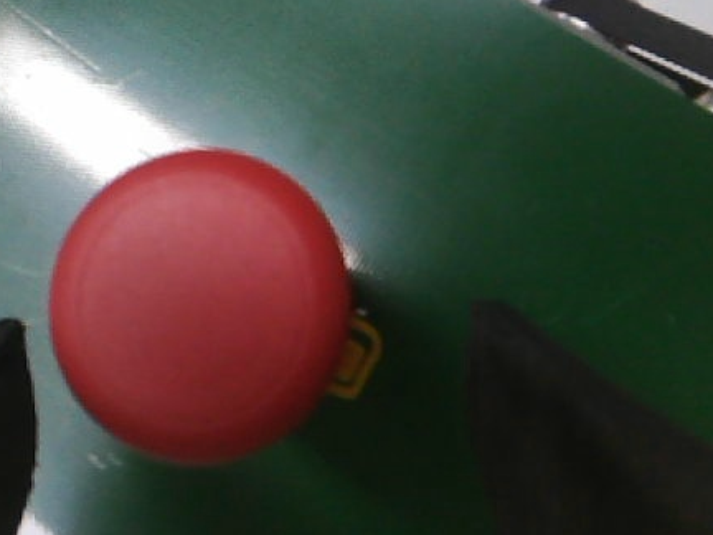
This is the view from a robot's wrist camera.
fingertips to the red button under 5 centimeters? Yes.
